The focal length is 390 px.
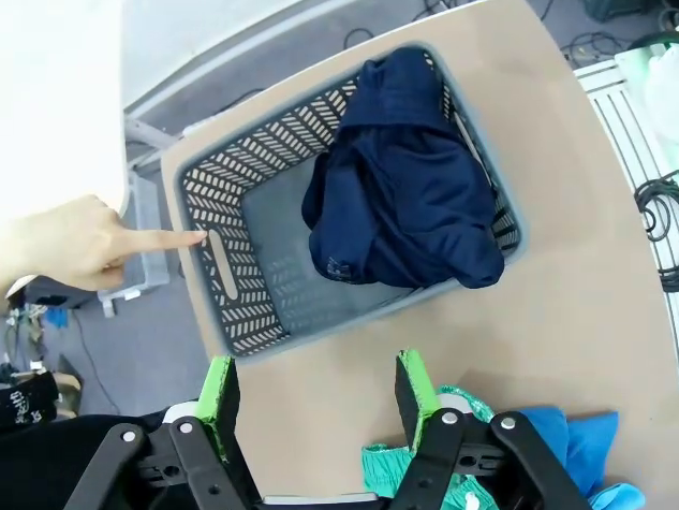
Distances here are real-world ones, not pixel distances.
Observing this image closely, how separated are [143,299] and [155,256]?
25.7 cm

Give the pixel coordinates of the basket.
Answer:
(227, 320)

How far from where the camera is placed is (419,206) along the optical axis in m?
0.330

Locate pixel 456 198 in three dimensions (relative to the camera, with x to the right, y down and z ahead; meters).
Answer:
(0.098, -0.048, 0.315)

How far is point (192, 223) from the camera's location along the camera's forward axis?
403mm

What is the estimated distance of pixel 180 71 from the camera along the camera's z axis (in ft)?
5.393

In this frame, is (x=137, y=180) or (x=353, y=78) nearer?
(x=353, y=78)

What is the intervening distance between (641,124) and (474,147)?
42.1 cm

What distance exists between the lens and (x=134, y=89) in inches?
64.85

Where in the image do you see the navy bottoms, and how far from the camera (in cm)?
(409,175), 33.5 cm

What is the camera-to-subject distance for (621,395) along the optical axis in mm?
357

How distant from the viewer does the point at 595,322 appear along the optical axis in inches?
14.80

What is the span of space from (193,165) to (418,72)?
25.4 centimetres

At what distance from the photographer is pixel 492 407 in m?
0.405

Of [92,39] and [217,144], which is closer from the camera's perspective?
[217,144]

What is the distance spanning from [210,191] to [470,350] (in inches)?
14.09

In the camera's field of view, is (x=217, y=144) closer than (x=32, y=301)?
Yes

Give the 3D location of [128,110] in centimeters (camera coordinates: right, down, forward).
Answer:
(-111.7, -76.7, 175.6)

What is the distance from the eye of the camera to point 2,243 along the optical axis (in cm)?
26.4
